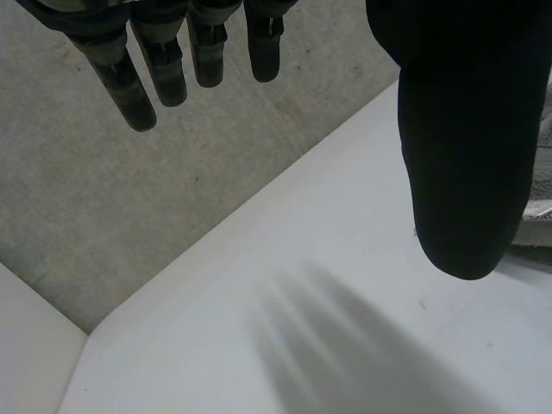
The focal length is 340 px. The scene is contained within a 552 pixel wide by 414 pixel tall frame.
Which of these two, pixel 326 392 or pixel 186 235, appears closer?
pixel 326 392

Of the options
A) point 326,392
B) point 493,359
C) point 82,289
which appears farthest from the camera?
point 82,289

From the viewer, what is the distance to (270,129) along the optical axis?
70.5 cm

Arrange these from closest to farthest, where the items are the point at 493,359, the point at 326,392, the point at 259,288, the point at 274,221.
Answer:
the point at 493,359 → the point at 326,392 → the point at 259,288 → the point at 274,221

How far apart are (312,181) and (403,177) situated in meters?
0.20

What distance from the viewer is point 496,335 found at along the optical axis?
7.19 inches

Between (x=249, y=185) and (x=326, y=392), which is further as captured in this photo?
(x=249, y=185)

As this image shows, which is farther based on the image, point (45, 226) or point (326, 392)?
point (45, 226)

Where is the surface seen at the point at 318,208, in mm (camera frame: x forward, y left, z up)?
(462, -57, 2)

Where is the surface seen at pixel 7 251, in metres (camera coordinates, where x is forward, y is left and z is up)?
(0.602, 0.483, -0.075)

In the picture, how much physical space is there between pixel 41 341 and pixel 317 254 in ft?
1.57

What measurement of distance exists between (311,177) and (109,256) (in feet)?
1.37

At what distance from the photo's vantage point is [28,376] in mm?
462

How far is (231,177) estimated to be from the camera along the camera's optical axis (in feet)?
2.29

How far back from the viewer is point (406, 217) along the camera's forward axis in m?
0.32

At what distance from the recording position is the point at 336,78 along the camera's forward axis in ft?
2.39

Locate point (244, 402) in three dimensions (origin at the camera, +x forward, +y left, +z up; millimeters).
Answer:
(258, 25, -148)

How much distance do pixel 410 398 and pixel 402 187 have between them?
0.24m

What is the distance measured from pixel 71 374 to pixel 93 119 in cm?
42.8

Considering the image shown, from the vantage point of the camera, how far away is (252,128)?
0.69 metres

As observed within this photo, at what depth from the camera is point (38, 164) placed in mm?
589

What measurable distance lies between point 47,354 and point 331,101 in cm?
69.6

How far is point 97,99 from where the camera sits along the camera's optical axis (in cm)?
59.8
